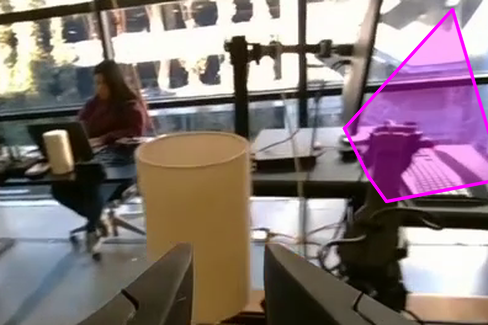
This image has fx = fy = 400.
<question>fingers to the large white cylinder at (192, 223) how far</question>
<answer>40.5 centimeters</answer>
